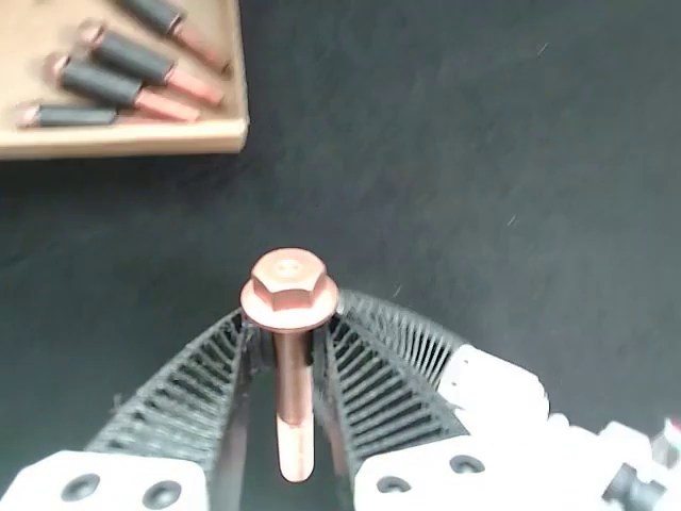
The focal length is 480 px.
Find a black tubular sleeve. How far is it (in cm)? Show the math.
Position in the image: (119, 52)
Opposite edges: (125, 72), (140, 44)
Span in the image = sqrt((140 - 125)**2 + (72 - 44)**2) = 32 px
Actual span ~ 1.6 cm
Depth = focal length * actual span / span in the image = 480 * 1.6 / 32 = 24.0 cm
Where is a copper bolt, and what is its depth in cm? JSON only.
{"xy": [289, 297], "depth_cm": 11.0}
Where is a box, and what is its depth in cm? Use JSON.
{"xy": [36, 27], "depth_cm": 24.2}
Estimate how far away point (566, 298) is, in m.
0.316
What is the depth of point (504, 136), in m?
0.308
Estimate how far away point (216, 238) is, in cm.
26.6
